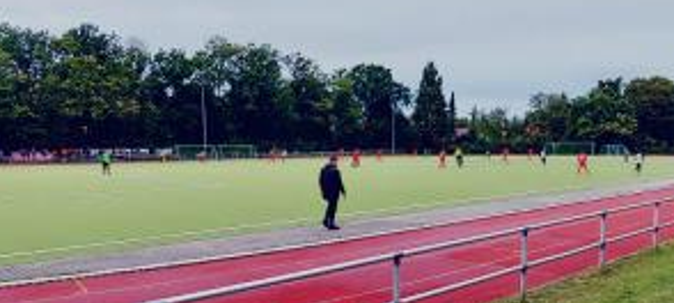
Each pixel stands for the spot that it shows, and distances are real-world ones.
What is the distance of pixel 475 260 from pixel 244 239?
5739 millimetres

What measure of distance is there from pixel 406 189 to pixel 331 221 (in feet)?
45.0

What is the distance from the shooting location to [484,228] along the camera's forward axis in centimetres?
1796

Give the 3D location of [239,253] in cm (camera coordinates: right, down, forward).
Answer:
(-202, 213, 1368)

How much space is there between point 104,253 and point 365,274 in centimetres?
591

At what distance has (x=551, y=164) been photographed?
59.8m

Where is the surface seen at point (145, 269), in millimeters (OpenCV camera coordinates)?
(-3550, 2202, 12229)

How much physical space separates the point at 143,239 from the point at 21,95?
7006cm

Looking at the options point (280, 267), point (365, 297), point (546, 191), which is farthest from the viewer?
point (546, 191)

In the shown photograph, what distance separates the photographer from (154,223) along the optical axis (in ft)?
63.0

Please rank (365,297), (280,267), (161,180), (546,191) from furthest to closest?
(161,180) → (546,191) → (280,267) → (365,297)

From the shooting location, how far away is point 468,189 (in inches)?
1213

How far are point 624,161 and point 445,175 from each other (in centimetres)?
3183

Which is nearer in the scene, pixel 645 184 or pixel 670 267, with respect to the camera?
pixel 670 267

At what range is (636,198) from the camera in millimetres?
26880

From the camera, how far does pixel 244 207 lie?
2340cm

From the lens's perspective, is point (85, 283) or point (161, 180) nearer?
point (85, 283)

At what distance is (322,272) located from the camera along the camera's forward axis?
593cm

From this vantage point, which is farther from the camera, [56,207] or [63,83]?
[63,83]

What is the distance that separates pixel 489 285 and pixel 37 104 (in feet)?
253

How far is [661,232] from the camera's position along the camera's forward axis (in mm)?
17130

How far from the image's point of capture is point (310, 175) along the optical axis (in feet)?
140

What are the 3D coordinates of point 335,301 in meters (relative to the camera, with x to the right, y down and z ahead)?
(-0.02, 2.30, 10.05)
